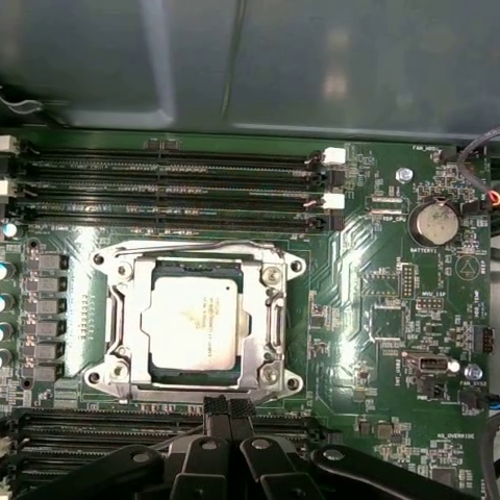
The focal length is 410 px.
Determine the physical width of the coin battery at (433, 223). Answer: 2.4 cm
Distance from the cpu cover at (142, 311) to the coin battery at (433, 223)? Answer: 14.3 cm
